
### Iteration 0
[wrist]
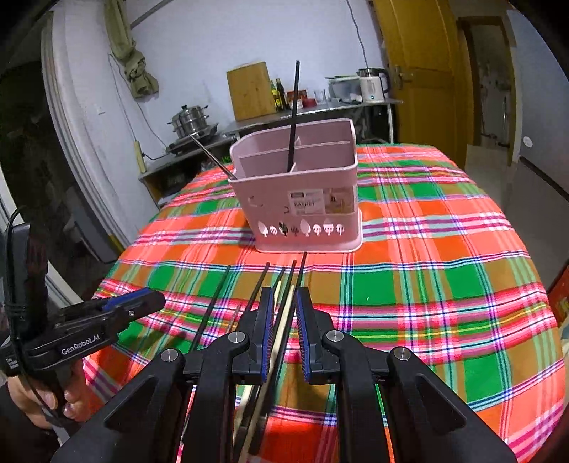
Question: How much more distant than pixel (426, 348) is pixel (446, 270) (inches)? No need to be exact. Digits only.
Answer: 2

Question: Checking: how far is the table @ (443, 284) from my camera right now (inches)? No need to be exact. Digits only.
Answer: 7

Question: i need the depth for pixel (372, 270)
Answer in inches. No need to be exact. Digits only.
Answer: 9

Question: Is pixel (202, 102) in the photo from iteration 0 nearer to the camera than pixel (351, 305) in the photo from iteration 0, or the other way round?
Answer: pixel (351, 305) in the photo from iteration 0


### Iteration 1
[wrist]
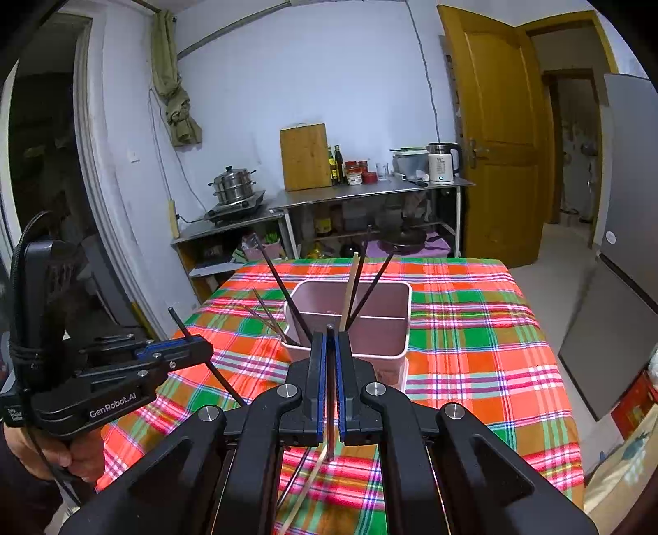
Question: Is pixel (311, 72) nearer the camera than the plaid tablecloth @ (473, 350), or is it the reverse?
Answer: plaid tablecloth @ (473, 350)


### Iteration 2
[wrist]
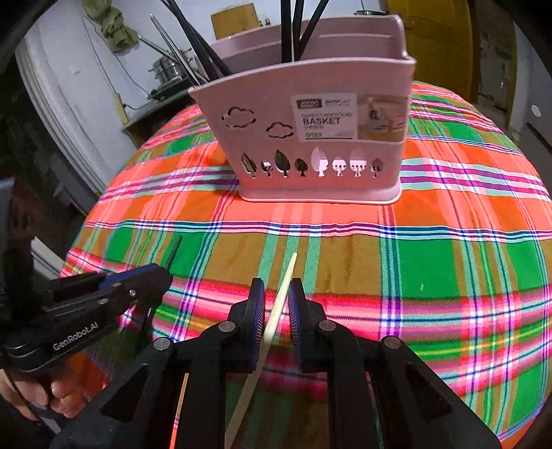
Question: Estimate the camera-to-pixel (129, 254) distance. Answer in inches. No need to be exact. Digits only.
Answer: 8


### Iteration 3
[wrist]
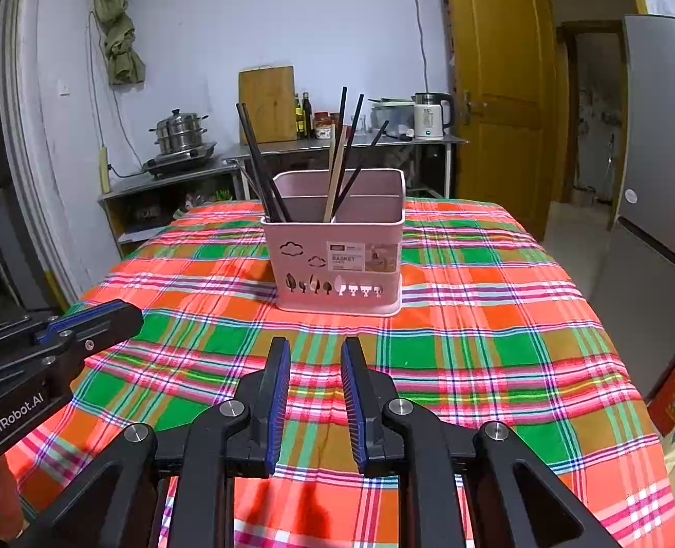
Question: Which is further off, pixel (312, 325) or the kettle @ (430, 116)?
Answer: kettle @ (430, 116)

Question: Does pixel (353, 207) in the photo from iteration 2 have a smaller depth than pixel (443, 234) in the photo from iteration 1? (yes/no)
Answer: yes

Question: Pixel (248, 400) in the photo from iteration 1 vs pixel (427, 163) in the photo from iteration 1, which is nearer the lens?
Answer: pixel (248, 400) in the photo from iteration 1

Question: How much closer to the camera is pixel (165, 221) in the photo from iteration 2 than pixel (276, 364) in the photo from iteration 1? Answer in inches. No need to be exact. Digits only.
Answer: 8

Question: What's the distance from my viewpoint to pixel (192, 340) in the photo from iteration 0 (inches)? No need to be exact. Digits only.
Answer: 8

